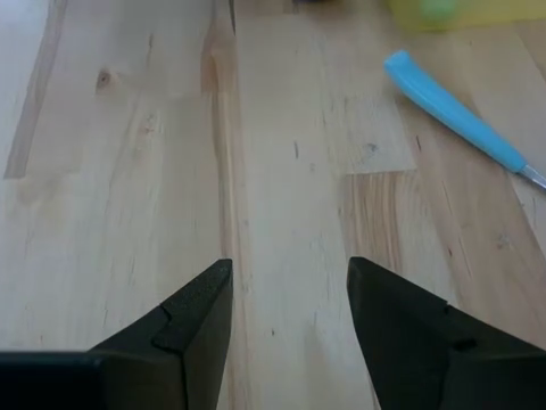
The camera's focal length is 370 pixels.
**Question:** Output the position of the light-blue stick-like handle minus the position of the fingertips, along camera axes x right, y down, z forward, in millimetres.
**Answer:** (72, -88, 86)

